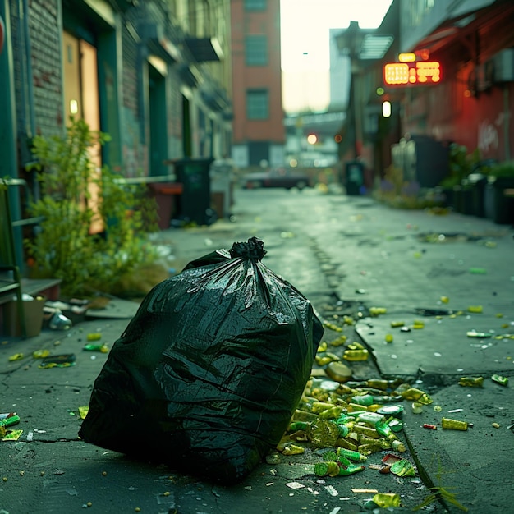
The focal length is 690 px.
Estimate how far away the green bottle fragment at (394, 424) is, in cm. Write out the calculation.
Edge pixels: (390, 417), (401, 430)
Physical size ~ 7.1 cm
Size in the image = sqrt((401 - 390)**2 + (430 - 417)**2) = 17 px
Distance = focal length * physical size / size in the image = 690 * 7.1 / 17 = 288.2 cm
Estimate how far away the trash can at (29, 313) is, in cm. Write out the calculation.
Edge pixels: (31, 297), (31, 337)
Physical size ~ 25.2 cm
Size in the image = 337 - 297 = 40 px
Distance = focal length * physical size / size in the image = 690 * 25.2 / 40 = 434.7 cm
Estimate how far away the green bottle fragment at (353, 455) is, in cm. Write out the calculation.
Edge pixels: (336, 451), (367, 459)
Physical size ~ 11.4 cm
Size in the image = sqrt((367 - 336)**2 + (459 - 451)**2) = 32 px
Distance = focal length * physical size / size in the image = 690 * 11.4 / 32 = 245.8 cm
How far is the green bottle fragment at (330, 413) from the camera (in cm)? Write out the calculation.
Edge pixels: (319, 418), (342, 409)
Physical size ~ 10.1 cm
Size in the image = sqrt((342 - 319)**2 + (418 - 409)**2) = 25 px
Distance = focal length * physical size / size in the image = 690 * 10.1 / 25 = 278.8 cm
